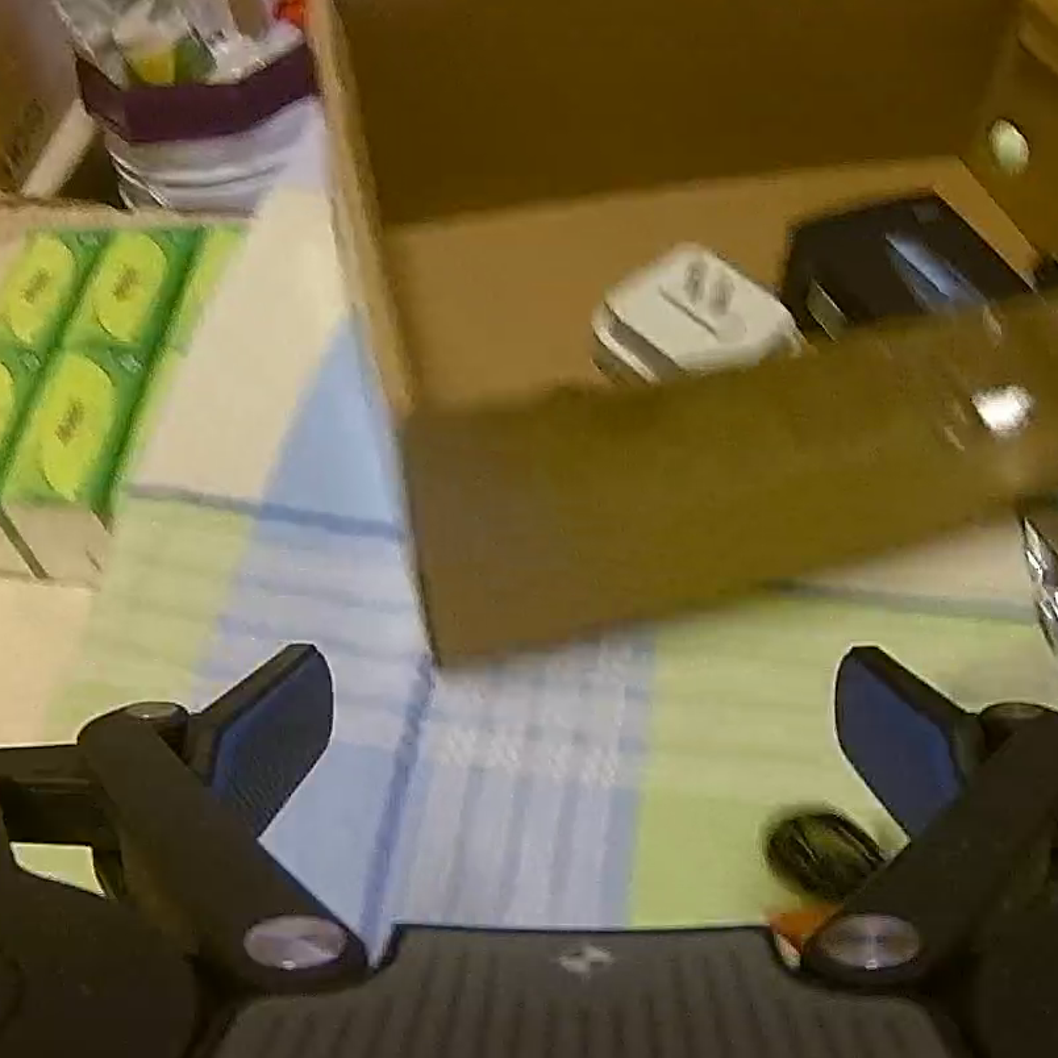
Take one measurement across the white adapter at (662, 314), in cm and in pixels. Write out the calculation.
Actual size ≈ 7.0 cm
Edge pixels: (592, 326), (775, 296)
Apparent size = √((775 - 592)² + (326 - 296)²) = 185 px
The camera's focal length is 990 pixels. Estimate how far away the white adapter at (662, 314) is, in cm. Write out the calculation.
Distance from the camera = focal length × actual size / apparent size = 990 × 7.0 / 185 = 37.5 cm
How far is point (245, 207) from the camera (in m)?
0.98
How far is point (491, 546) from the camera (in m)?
0.24
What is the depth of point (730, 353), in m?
0.35
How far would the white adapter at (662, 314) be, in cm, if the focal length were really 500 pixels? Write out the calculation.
Distance from the camera = focal length × actual size / apparent size = 500 × 7.0 / 185 = 18.9 cm
